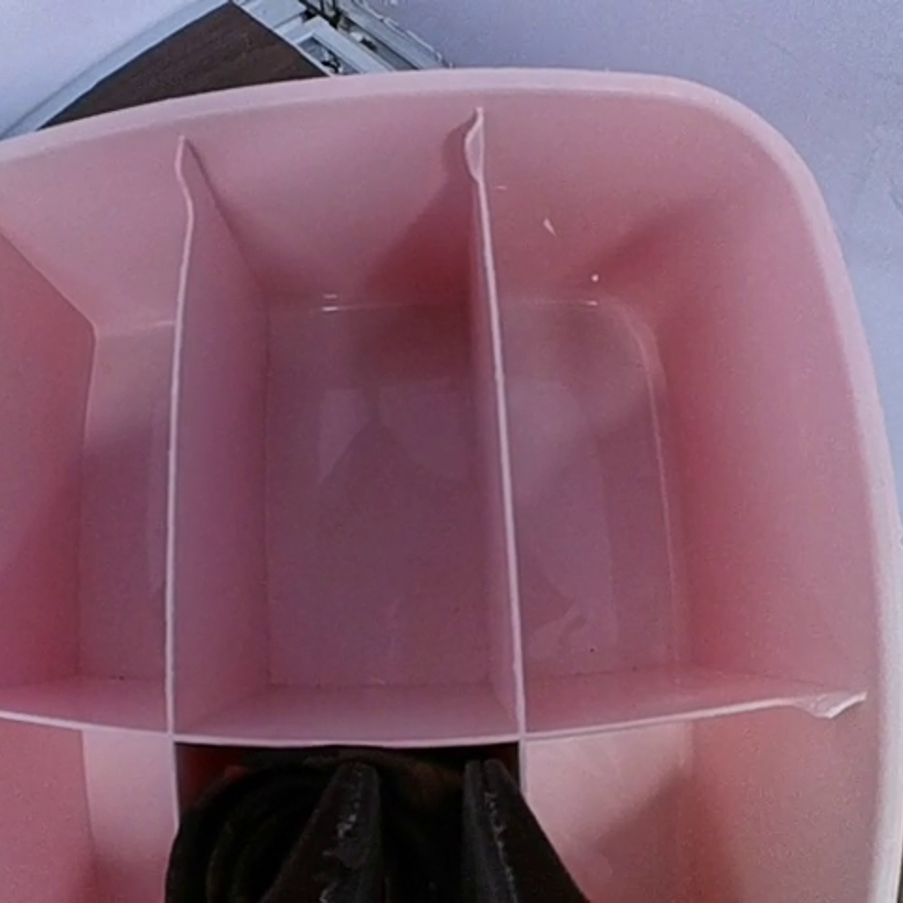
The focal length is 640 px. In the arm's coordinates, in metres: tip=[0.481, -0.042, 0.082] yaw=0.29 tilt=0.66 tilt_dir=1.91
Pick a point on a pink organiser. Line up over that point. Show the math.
Pink organiser: pixel (429, 409)
Going straight down, the gripper lands at: (421, 790)
Offset right in the picture ≈ 0.001 m
Offset up in the picture ≈ 0.084 m
Picture right, in the arm's axes = (cos(yaw), sin(yaw)) = (cos(0.29), sin(0.29)) = (0.958, 0.286)
Picture up, in the arm's axes = (-sin(yaw), cos(yaw)) = (-0.286, 0.958)
Move = offset right * picture right + offset up * picture up = 0.001 * (0.958, 0.286) + 0.084 * (-0.286, 0.958) = (-0.023, 0.081) m
New position = tip + move = (0.481, -0.042) + (-0.023, 0.081) = (0.458, 0.039) m
Length of the move = sqrt((-0.023)^2 + 0.081^2) = 0.084 m
Lined up before moving (within 0.02 m)? 0.084 >= 0.02, so no
